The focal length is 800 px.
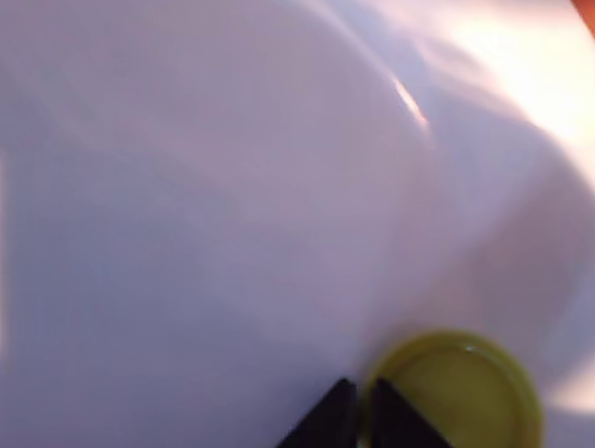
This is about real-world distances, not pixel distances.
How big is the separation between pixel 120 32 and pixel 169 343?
52 mm

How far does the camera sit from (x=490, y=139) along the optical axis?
0.142 metres

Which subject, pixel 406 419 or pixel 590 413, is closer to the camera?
pixel 406 419

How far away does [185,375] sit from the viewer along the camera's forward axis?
13.5 centimetres

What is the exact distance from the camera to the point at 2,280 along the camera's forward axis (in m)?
0.130

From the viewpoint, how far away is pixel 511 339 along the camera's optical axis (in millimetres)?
141

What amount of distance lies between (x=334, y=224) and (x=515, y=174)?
3.4cm

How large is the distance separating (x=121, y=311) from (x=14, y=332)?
16 mm

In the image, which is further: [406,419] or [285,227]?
[285,227]

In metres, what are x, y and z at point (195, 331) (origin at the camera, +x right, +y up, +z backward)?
(-0.017, -0.018, -0.135)

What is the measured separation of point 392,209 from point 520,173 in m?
0.024

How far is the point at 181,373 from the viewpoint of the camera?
0.134 meters

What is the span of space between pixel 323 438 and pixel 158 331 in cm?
4.0

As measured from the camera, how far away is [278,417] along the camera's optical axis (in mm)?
137

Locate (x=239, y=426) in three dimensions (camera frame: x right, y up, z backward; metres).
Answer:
(-0.010, -0.034, -0.136)

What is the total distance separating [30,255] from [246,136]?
4.0 centimetres

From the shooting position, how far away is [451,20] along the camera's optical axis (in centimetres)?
14.1

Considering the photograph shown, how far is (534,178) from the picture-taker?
0.142 metres

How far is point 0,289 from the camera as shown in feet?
0.426

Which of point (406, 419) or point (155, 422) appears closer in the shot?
point (406, 419)

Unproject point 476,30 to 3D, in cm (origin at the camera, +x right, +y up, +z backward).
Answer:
(3.2, 3.4, -14.1)
